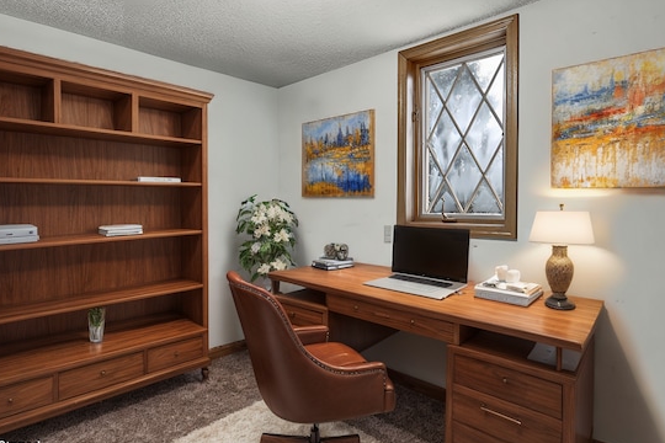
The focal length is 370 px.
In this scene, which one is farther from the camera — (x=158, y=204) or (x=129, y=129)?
(x=158, y=204)

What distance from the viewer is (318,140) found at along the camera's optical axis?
3.27 m

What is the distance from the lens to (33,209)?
2298 millimetres

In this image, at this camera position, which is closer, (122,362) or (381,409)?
(381,409)

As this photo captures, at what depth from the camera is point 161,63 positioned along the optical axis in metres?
2.84

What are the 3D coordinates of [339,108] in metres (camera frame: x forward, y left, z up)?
(3.11, -0.05, 0.96)

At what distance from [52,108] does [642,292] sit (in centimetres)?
329

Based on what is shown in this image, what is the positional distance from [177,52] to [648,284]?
10.6 ft

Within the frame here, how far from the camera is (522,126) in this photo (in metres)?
2.17

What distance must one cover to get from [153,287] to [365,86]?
2217 millimetres

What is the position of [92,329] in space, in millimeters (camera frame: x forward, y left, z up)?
(2364, 1541, -690)

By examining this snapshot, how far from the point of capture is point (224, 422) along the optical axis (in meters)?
2.25

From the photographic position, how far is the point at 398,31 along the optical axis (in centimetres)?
242

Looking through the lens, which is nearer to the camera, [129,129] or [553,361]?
[553,361]

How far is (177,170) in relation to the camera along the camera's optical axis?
296cm

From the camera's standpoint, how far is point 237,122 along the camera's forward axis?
10.9ft

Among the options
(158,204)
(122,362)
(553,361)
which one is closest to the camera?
(553,361)

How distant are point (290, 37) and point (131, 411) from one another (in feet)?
8.71

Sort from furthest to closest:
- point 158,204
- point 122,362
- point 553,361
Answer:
point 158,204 → point 122,362 → point 553,361

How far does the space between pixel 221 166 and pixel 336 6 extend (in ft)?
5.56

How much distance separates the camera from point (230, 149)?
328cm

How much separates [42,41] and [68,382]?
2110 mm

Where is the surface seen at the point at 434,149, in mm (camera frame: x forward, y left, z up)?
(2722, -739, 530)
